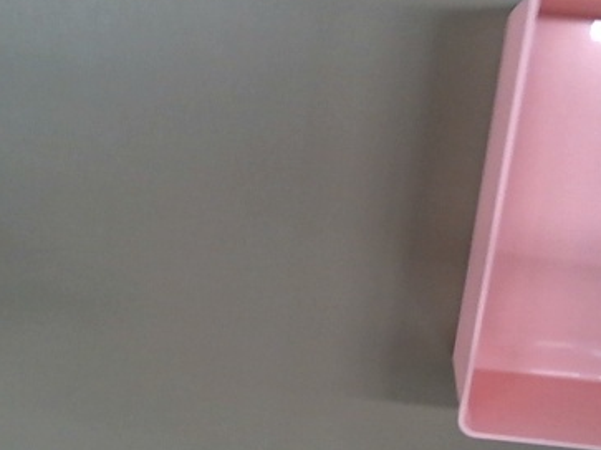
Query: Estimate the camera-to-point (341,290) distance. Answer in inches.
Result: 21.9
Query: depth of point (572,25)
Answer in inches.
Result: 19.4
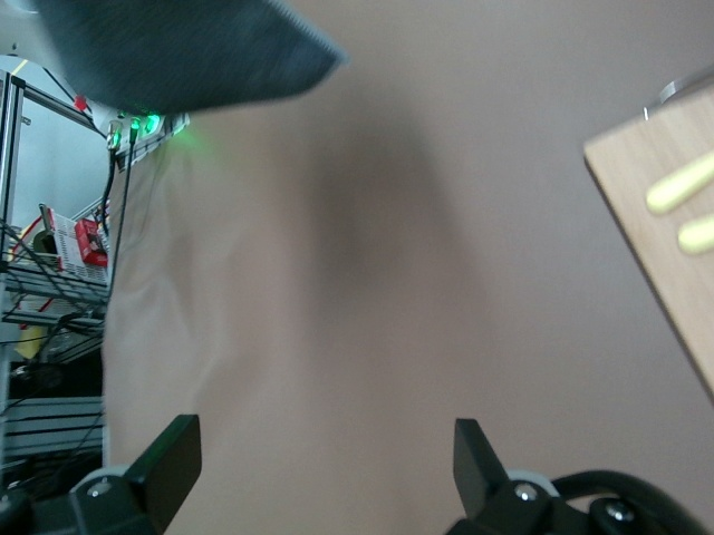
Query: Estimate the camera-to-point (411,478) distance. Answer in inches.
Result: 18.9
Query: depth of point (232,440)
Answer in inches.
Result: 24.1
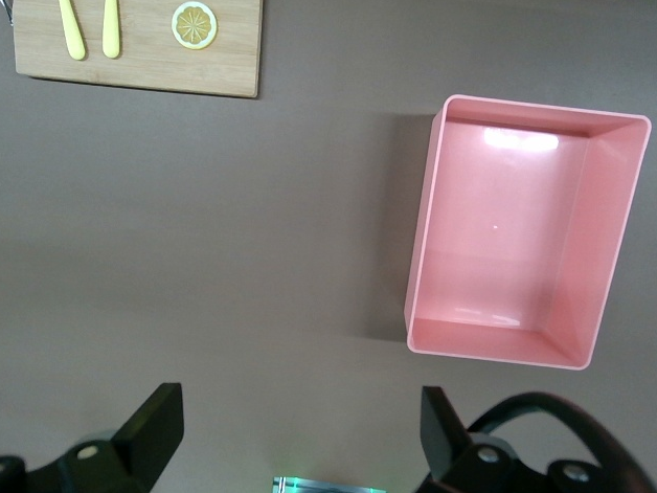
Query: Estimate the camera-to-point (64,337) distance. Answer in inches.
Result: 25.5
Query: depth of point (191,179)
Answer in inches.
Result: 23.2
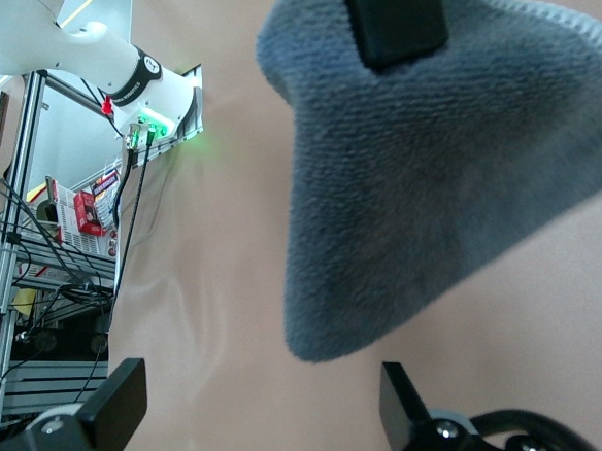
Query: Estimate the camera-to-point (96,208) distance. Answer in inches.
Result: 80.5
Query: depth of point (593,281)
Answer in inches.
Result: 16.9
